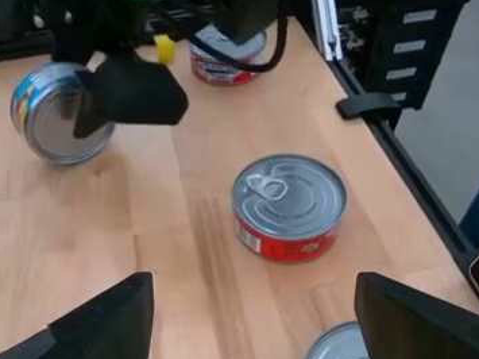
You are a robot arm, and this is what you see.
Operator: So how far away from us is the can located at (288, 189) in this picture?
Robot: about 33.3 centimetres
Operator: Is the breadth of the can located at (288, 189) smaller than 10 centimetres?
Robot: yes
